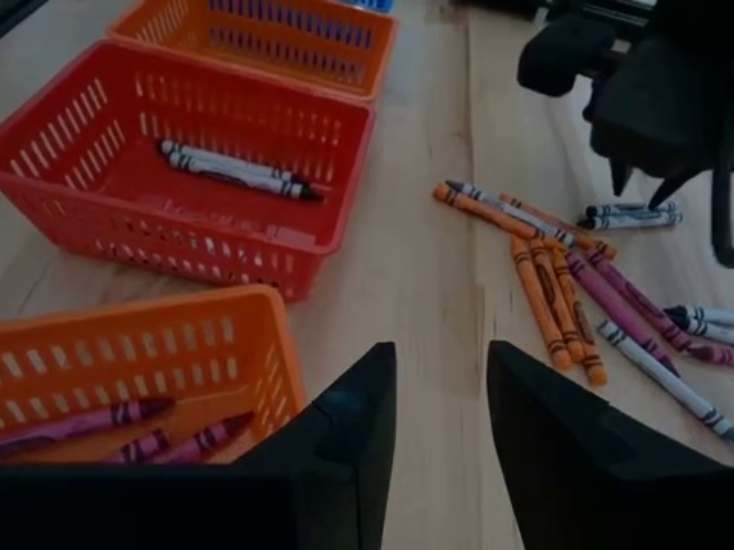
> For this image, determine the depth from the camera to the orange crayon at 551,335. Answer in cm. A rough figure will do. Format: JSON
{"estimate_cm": 27}
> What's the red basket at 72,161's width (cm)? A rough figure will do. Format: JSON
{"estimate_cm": 15}
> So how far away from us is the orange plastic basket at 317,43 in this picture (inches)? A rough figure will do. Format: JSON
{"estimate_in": 14}
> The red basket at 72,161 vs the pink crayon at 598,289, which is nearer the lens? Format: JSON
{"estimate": "red basket"}
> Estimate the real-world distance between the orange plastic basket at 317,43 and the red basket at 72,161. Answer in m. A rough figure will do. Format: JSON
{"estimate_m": 0.19}
